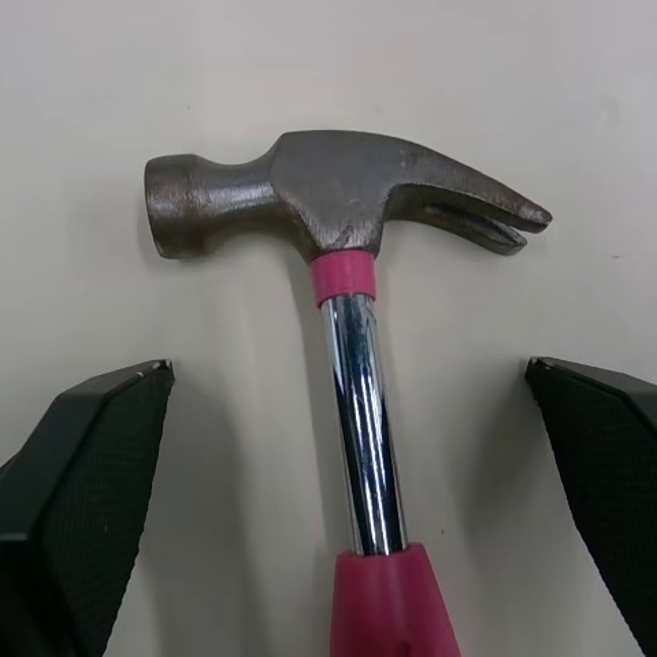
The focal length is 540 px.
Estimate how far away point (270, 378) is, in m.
0.10
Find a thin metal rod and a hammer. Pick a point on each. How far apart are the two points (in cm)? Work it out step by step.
Thin metal rod: pixel (349, 320), depth ≈ 9.4 cm
Hammer: pixel (326, 190), depth ≈ 9.7 cm
Difference across the image ≈ 2.4 cm
Depth difference = 9.7 − 9.4 = 0.3 cm
Distance = √(difference across the image² + depth difference²) = √(2.4² + 0.3²) = 2.4 cm
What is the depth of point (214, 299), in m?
0.11
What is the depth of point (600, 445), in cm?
7.8
